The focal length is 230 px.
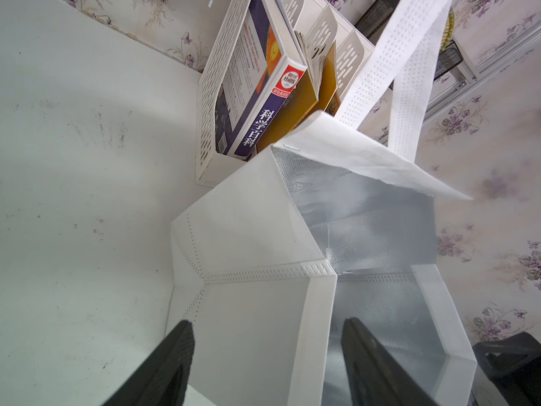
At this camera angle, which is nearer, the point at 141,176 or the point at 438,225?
the point at 141,176

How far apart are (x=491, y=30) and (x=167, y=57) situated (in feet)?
2.86

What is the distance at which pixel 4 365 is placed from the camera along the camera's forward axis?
21.7cm

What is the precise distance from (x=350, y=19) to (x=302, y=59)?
0.40 meters

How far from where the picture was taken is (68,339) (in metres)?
0.25

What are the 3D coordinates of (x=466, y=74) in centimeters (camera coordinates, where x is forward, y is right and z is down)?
(70.1, 60.8, -37.3)

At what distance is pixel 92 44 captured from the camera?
42.2cm

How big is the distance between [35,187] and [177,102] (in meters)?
0.28

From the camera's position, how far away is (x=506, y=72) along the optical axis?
0.69 m

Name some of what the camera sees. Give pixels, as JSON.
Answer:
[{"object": "bag", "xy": [255, 228]}]

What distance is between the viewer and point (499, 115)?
692 mm

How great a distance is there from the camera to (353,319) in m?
0.09

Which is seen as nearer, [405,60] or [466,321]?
[405,60]

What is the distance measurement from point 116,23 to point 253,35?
0.36 meters

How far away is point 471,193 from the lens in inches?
28.55

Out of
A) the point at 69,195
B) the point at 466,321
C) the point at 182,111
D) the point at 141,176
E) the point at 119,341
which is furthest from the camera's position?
the point at 466,321

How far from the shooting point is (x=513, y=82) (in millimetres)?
674

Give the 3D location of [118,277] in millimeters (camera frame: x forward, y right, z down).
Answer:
(295, -196, 91)
